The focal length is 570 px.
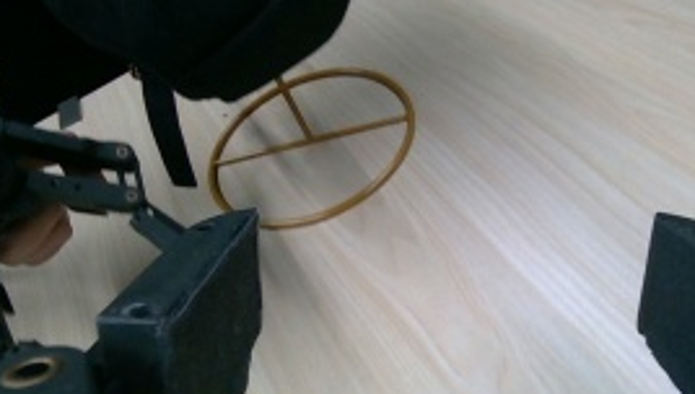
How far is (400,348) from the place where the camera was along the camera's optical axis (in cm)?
29.4

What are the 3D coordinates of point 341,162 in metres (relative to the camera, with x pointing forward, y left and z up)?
(0.402, 0.004, 0.025)

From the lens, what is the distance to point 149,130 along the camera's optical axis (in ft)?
1.657

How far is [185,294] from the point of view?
0.232 ft

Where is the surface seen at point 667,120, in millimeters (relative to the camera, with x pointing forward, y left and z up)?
(327, -195, 47)

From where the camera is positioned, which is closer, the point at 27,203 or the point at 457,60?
the point at 27,203

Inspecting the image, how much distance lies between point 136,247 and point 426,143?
21.9 cm

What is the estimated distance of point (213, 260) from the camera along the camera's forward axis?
80 millimetres

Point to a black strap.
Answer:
[162, 130]

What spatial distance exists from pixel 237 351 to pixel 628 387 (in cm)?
22.1

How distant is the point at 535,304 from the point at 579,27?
0.234 meters

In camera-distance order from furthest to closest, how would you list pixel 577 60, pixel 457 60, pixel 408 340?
1. pixel 457 60
2. pixel 577 60
3. pixel 408 340

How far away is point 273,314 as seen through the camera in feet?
1.102

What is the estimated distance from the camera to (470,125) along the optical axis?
38.1 centimetres

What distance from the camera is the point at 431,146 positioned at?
0.380m

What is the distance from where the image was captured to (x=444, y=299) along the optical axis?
30.3cm

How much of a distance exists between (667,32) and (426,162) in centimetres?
19.3

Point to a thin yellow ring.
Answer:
[312, 146]

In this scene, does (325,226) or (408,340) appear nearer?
(408,340)
